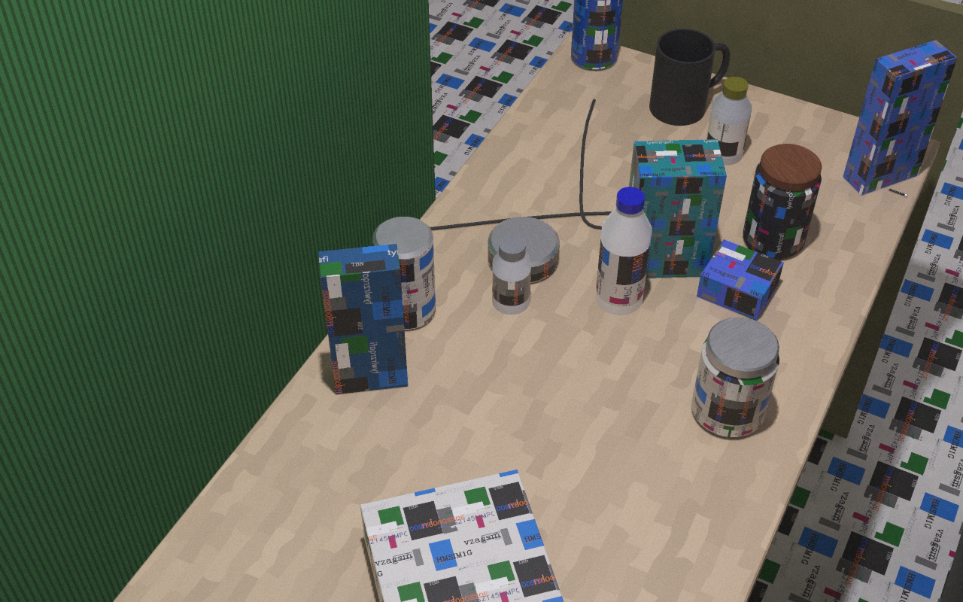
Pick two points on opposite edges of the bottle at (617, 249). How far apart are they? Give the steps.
Actual size ≈ 5.4 cm
Endpoints: (600, 247), (648, 253)
Size in pixels = √((648 − 600)² + (253 − 247)²) = 48 px
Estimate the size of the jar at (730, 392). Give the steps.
Actual size ≈ 12.8 cm
Endpoints: (720, 435), (749, 319)
Size in pixels = √((749 − 720)² + (435 − 319)²) = 120 px
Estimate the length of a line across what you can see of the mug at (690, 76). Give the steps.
Actual size ≈ 12.5 cm
Endpoints: (684, 125), (696, 30)
Size in pixels = √((696 − 684)² + (125 − 30)²) = 96 px
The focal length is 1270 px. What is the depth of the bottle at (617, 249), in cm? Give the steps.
Depth = focal length × actual size / size in pixels = 1270 × 5.4 / 48 = 142.9 cm
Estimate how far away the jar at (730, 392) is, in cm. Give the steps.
Depth = focal length × actual size / size in pixels = 1270 × 12.8 / 120 = 135.5 cm
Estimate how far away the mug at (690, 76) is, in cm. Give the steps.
Depth = focal length × actual size / size in pixels = 1270 × 12.5 / 96 = 165.4 cm
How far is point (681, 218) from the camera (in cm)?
143.3
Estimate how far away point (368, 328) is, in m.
1.312
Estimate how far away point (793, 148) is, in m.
1.473
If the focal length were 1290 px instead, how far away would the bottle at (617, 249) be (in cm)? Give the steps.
Depth = focal length × actual size / size in pixels = 1290 × 5.4 / 48 = 145.1 cm
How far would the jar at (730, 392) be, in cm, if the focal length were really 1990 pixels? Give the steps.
Depth = focal length × actual size / size in pixels = 1990 × 12.8 / 120 = 212.3 cm
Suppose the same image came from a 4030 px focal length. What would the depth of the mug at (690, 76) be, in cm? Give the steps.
Depth = focal length × actual size / size in pixels = 4030 × 12.5 / 96 = 524.7 cm
